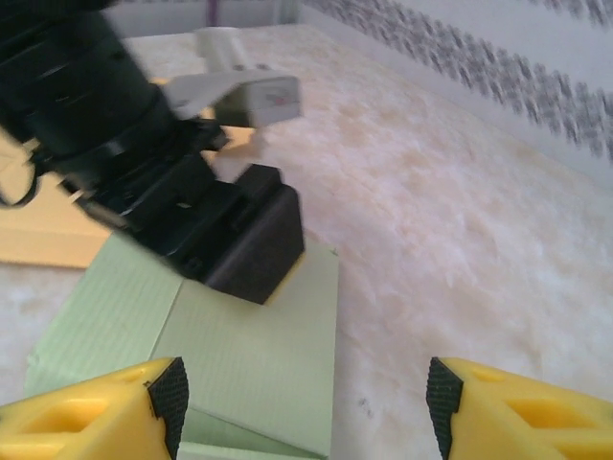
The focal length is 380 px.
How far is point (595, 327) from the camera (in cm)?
33.2
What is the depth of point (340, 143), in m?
0.48
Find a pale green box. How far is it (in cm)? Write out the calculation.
Pixel: (259, 359)
Edge pixels: (43, 338), (333, 350)
Size in pixels = sqrt((333 - 43)^2 + (350 - 338)^2) = 290 px
Actual size: about 14.8 cm
Depth = focal length * actual size / size in pixels = 380 * 14.8 / 290 = 19.4 cm
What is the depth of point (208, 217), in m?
0.15
